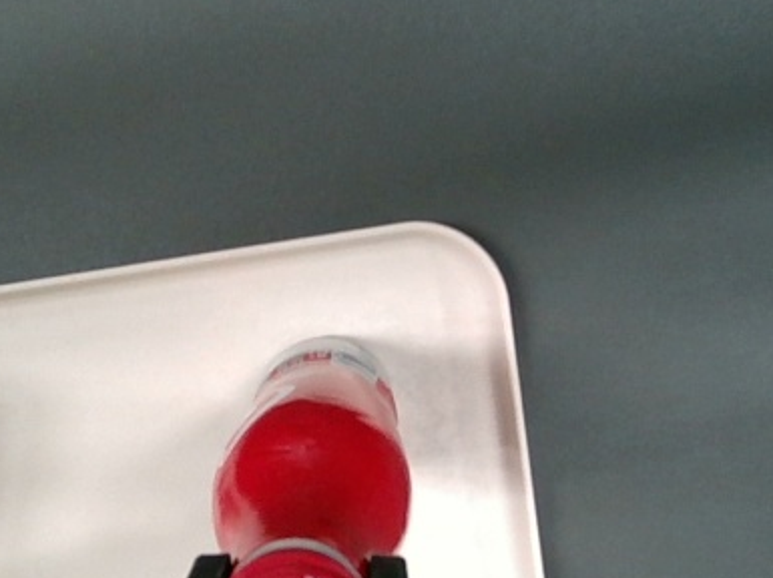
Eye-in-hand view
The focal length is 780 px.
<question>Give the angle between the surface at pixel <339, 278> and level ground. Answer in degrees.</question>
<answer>1</answer>
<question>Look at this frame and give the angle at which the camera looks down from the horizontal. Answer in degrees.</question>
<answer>90</answer>
